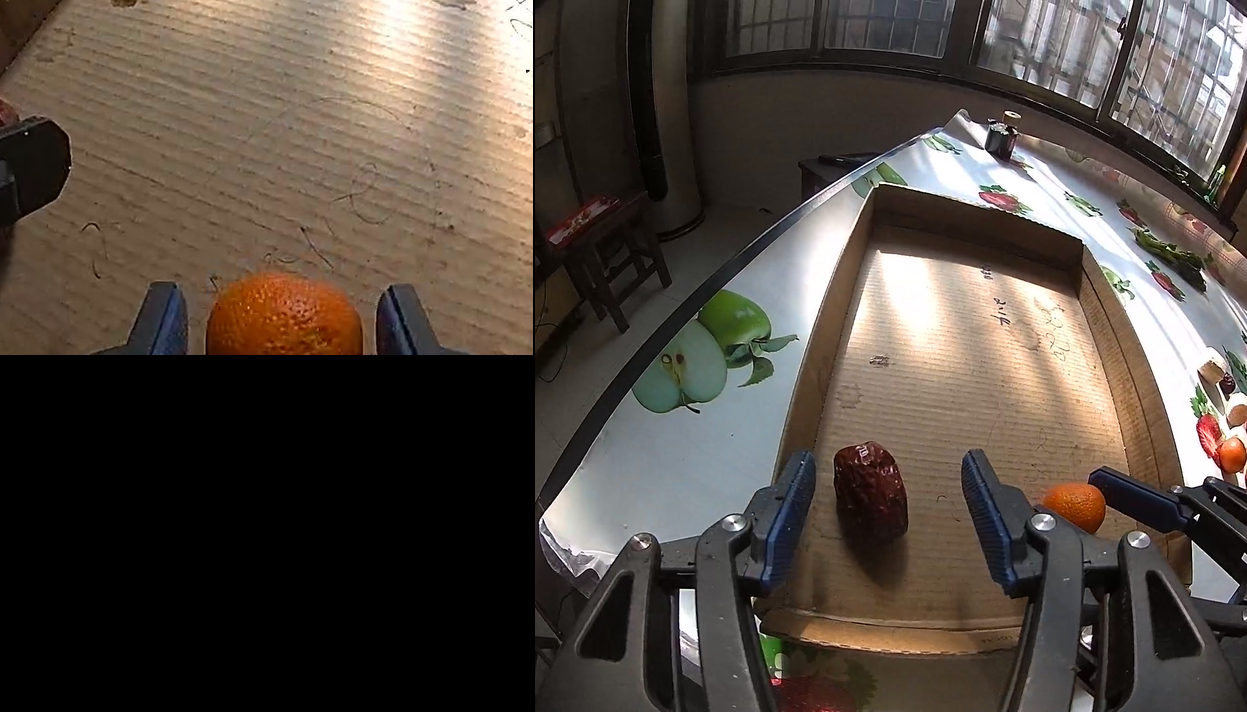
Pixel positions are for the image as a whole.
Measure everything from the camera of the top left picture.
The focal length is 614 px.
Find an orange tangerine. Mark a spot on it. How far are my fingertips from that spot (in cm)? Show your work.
Where the fingertips would meet: pixel (282, 309), depth ≈ 12.9 cm
Orange tangerine: pixel (285, 343), depth ≈ 10.4 cm
Forward = object depth − fingertip depth = 10.4 − 12.9 = -2.5 cm
Right of the fingertips ≈ 0.0 cm
Down from the fingertips ≈ -0.1 cm
Total distance = √(forward² + right² + down²) = √((-2.5)² + 0.0² + (-0.1)²) = 2.5 cm
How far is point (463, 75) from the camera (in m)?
0.164
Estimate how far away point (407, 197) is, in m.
0.147
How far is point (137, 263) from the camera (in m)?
0.146
